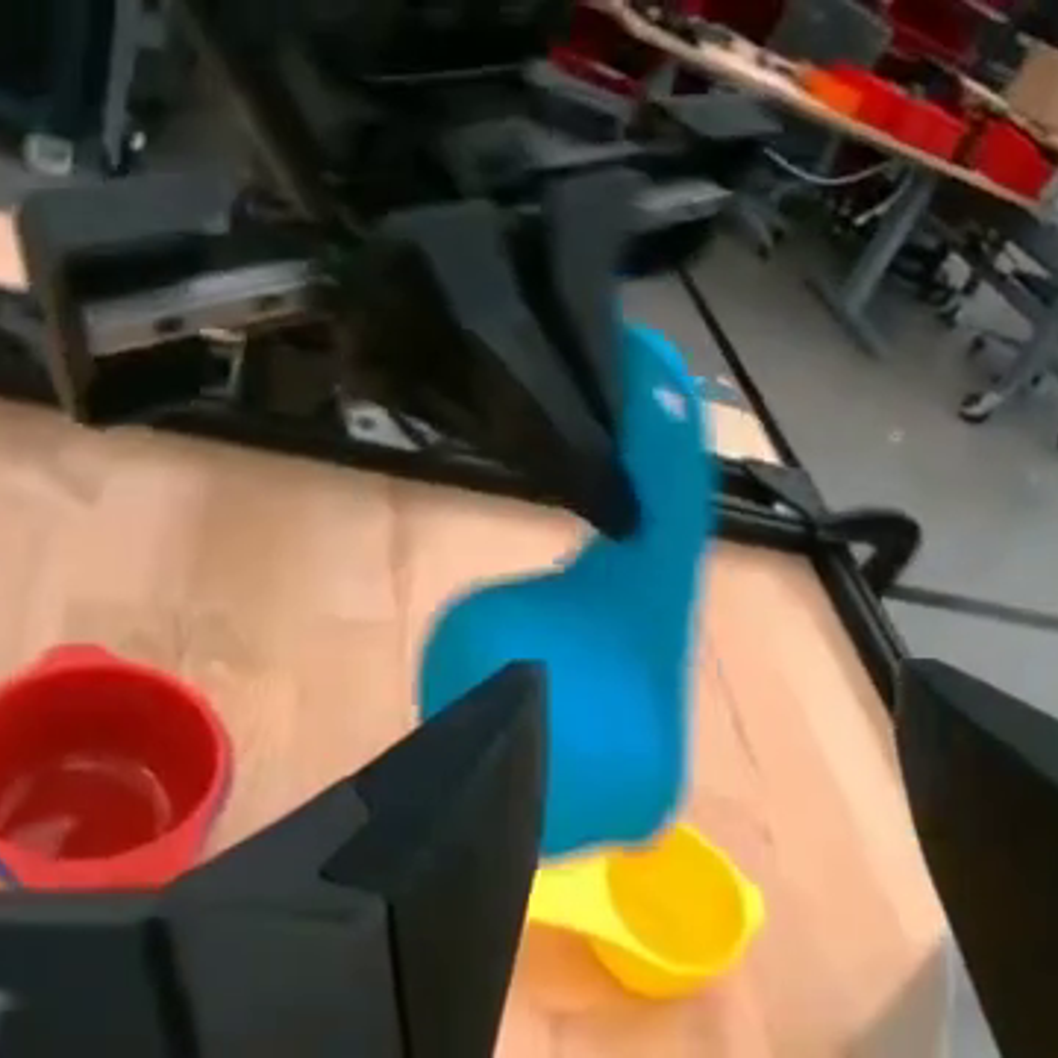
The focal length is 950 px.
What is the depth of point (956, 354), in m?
4.037
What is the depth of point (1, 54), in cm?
221.7
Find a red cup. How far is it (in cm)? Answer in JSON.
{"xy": [72, 789], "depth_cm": 31.9}
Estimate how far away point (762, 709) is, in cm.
52.6
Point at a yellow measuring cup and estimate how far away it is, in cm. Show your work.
Location: (665, 909)
Endpoints: (603, 964), (698, 833)
Size in the image = sqrt((698 - 603)**2 + (964 - 833)**2) = 162 px
True size ~ 6.7 cm
Depth = focal length * true size / size in the image = 950 * 6.7 / 162 = 39.3 cm
